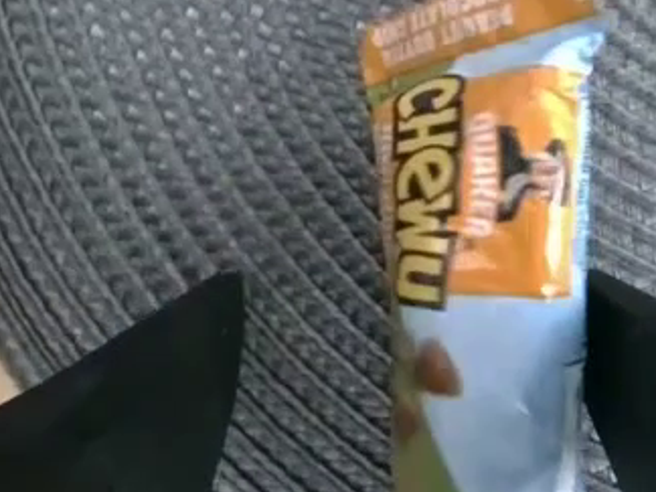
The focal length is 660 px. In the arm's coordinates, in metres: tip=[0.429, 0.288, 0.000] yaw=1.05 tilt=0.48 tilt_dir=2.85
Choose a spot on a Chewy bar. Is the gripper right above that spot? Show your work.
Chewy bar: pixel (480, 246)
Where the gripper would land: (402, 296)
Offset right in the picture ~ 0.010 m
Offset up in the picture ~ 0.008 m
Picture right, in the arm's axes = (cos(yaw), sin(yaw)) = (cos(1.05), sin(1.05)) = (0.498, 0.867)
Picture up, in the arm's axes = (-sin(yaw), cos(yaw)) = (-0.867, 0.498)
Move = offset right * picture right + offset up * picture up = 0.010 * (0.498, 0.867) + 0.008 * (-0.867, 0.498) = (-0.002, 0.013) m
Target = tip + move = (0.429, 0.288) + (-0.002, 0.013) = (0.427, 0.301) m
Length of the move = sqrt((-0.002)**2 + 0.013**2) = 0.013 m
Lined up (within 0.02 m)? 0.013 < 0.02, so yes
